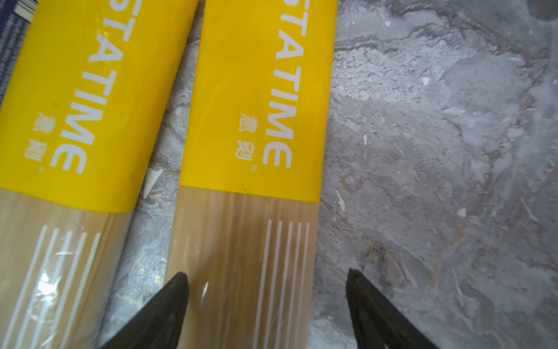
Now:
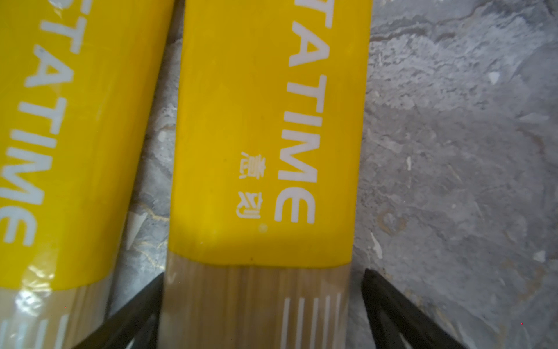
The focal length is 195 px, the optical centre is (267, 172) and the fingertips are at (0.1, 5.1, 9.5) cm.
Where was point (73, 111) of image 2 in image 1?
[120, 80]
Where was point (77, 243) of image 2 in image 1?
[113, 178]
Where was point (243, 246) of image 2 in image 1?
[238, 179]
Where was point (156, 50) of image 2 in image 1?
[180, 46]
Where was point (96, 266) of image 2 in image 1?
[123, 201]
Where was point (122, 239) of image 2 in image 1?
[141, 189]
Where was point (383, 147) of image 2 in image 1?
[346, 127]
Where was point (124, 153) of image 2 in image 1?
[152, 117]
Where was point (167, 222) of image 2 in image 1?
[178, 177]
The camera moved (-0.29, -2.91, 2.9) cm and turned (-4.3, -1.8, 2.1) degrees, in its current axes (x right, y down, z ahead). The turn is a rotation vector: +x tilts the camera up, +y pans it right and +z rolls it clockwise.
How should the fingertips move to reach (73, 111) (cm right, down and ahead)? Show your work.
Match in image 1: (120, 80)
Lens distortion: small
Without the rotation = (120, 80) rotated by (4.3, 1.8, -2.1) degrees = (121, 69)
Disparity in x = 121 - 73 = 48 px
Pixels from centre = 121 - 267 = -146 px
Depth = (focal length * move right - pixels from centre * move ahead) / disparity = (195 * (-0.29) - (-146) * 2.9) / 48 = (-56.55 - (-423.4)) / 48 = 366.85 / 48 = 7.6 cm
Right of the camera ~ -7.6 cm
Down from the camera ~ -2.2 cm
Offset = (right, down, depth) - fingertips = (-7.6, -2.2, 7.6) - (0.1, 5.1, 9.5) = (-7.7, -7.3, -1.9) cm
Between the fingers? no
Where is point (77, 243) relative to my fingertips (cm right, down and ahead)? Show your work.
Match in image 1: (113, 178)
Lens distortion: small
Without the rotation = (113, 178) rotated by (4.3, 1.8, -2.1) degrees = (123, 169)
Disparity in y = 169 - 243 = -74 px
Pixels from centre = 169 - 172 = -3 px
Depth = (focal length * move down - pixels from centre * move ahead) / disparity = (195 * (-2.91) - (-3) * 2.9) / (-74) = (-567.45 - (-8.7)) / (-74) = -558.75 / (-74) = 7.6 cm
Right of the camera ~ -7.5 cm
Down from the camera ~ 2.6 cm
Offset = (right, down, depth) - fingertips = (-7.5, 2.6, 7.6) - (0.1, 5.1, 9.5) = (-7.6, -2.5, -1.9) cm
Between the fingers? no
